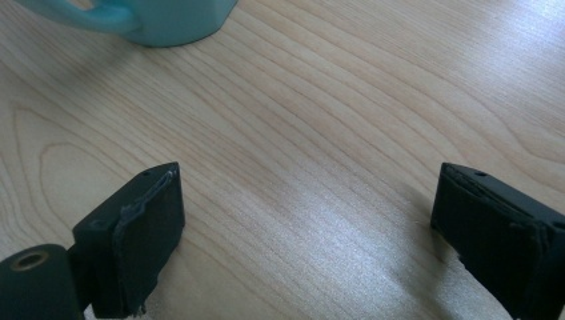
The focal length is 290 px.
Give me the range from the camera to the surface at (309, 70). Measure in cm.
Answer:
13.3cm
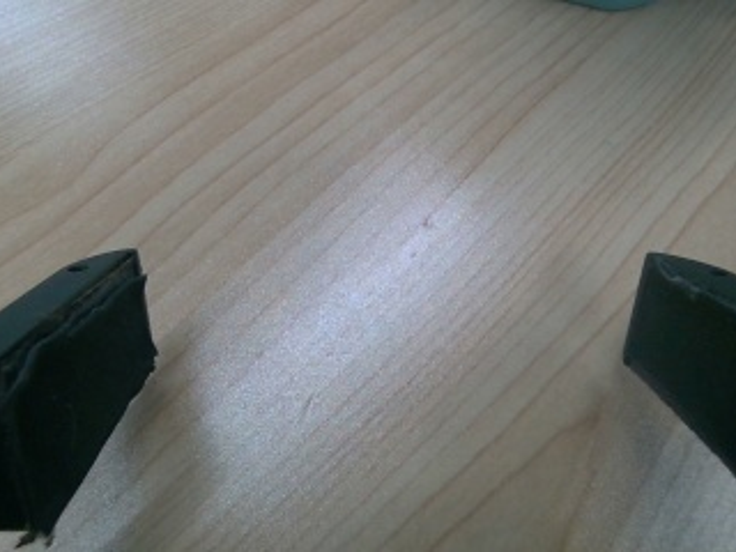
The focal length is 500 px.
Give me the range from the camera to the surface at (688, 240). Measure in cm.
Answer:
12.2cm
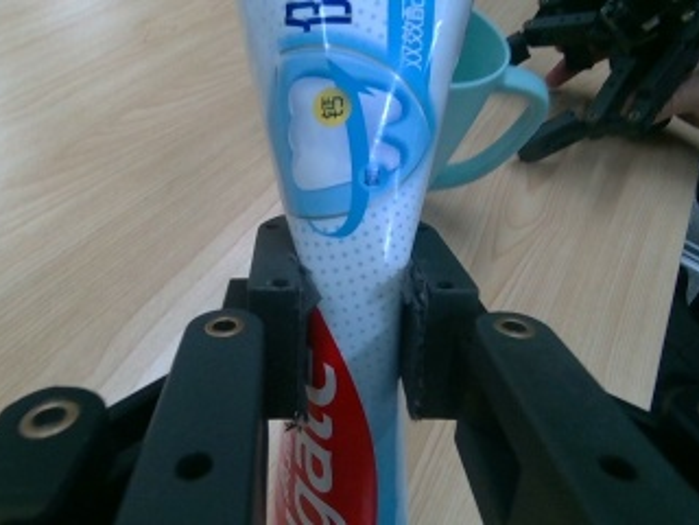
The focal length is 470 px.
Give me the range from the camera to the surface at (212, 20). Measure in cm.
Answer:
35.9cm
